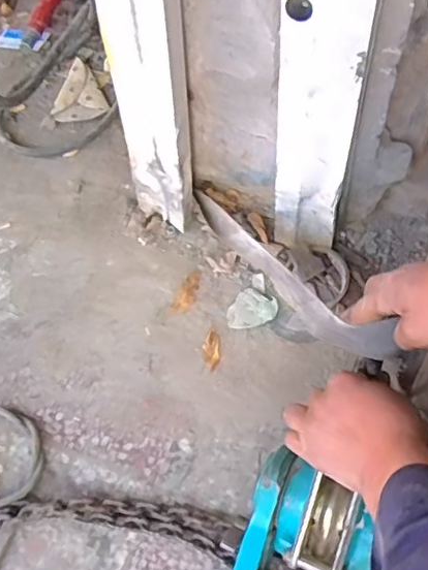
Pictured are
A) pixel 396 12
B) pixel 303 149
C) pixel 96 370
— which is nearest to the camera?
pixel 396 12

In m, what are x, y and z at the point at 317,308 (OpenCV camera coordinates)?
(0.104, 0.023, 0.597)

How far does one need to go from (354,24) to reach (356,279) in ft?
1.162

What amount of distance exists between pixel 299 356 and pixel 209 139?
0.294 metres

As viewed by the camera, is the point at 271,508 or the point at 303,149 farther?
the point at 303,149

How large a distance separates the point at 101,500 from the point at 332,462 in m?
0.283

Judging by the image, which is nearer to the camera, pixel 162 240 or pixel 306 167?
pixel 306 167

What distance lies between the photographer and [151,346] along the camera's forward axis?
29.74 inches

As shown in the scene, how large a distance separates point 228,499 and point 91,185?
1.600 feet

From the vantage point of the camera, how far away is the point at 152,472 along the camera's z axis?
26.93 inches

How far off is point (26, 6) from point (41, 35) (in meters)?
0.137

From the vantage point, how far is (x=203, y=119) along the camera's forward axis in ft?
2.368

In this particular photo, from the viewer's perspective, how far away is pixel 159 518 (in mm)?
648

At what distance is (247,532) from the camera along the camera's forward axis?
562 mm

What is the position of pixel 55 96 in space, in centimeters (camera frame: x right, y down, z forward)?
(-26.3, -31.3, 98.0)

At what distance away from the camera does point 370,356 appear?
0.590 metres

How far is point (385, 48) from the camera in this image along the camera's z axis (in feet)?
1.771

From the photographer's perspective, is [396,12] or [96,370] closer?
[396,12]

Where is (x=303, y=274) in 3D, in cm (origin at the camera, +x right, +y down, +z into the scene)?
(11.4, -1.4, 75.7)

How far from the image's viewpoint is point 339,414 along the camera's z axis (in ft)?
1.691

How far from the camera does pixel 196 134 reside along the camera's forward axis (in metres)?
0.750

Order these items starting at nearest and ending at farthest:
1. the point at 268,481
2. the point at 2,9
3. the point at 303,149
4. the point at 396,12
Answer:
the point at 396,12 → the point at 268,481 → the point at 303,149 → the point at 2,9

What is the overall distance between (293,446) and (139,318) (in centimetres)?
29.1
